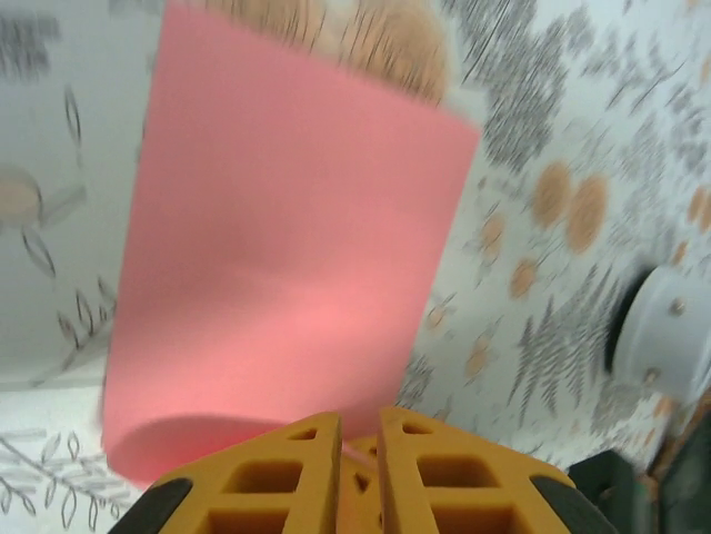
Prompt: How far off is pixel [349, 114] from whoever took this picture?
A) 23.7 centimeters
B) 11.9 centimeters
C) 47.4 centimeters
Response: B)

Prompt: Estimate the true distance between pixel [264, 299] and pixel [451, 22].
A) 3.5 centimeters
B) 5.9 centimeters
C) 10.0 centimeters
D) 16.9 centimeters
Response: C)

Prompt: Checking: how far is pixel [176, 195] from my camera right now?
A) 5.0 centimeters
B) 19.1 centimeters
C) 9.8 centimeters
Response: C)

